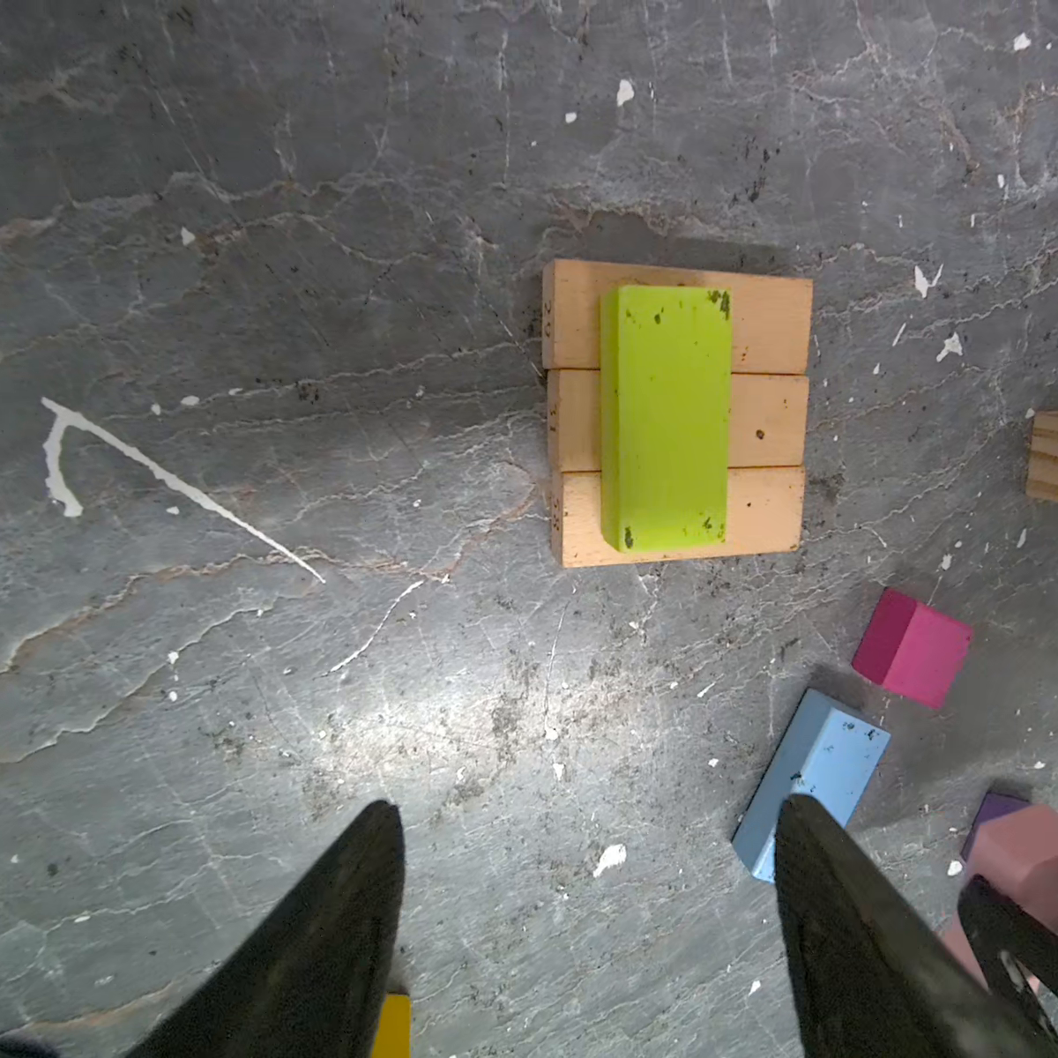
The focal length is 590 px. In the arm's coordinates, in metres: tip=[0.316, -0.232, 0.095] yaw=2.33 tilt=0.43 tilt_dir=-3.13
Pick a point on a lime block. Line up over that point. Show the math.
Lime block: at (666, 417)
Spot straight below the gripper: (499, 641)
Error right in the image ≈ 0.037 m
Error up in the image ≈ 0.061 m
Image right, in the arm's axes = (cos(yaw), sin(yaw)) = (cos(2.33), sin(2.33)) = (-0.688, 0.725)
Image up, in the arm's axes = (-sin(yaw), cos(yaw)) = (-0.725, -0.688)
Move = error right × image right + error up × image up = 0.037 × (-0.688, 0.725) + 0.061 × (-0.725, -0.688) = (-0.070, -0.015) m
New position = tip + move = (0.316, -0.232) + (-0.070, -0.015) = (0.246, -0.247) m
Length of the move = √((-0.070)² + (-0.015)²) = 0.072 m
Lined up before moving (within 0.02 m)? 0.072 ≥ 0.02, so no
